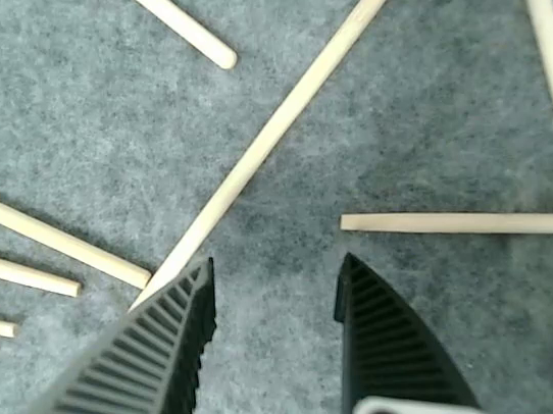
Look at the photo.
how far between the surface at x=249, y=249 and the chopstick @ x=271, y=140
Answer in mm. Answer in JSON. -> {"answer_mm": 34}
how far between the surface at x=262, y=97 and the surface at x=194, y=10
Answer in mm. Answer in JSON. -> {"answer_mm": 31}
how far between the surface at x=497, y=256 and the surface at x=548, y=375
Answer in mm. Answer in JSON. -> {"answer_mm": 40}
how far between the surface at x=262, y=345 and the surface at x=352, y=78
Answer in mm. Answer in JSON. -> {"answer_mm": 85}
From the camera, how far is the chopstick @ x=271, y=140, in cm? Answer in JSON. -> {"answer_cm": 13.3}
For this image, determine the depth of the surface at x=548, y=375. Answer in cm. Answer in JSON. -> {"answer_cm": 14.0}
